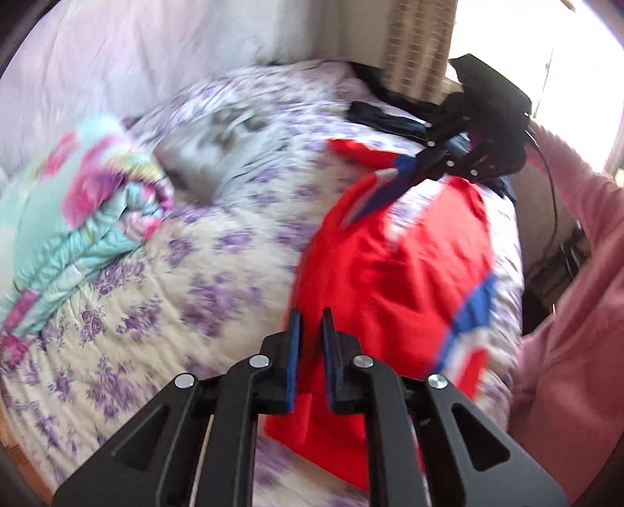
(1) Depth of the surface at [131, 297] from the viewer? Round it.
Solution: Its depth is about 23 centimeters.
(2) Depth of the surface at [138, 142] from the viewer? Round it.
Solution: Its depth is about 42 centimeters.
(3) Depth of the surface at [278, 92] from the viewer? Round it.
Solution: Its depth is about 63 centimeters.
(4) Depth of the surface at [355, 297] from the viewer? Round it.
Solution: Its depth is about 26 centimeters.
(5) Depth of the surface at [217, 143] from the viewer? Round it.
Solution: Its depth is about 37 centimeters.
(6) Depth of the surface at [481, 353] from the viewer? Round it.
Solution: Its depth is about 22 centimeters.
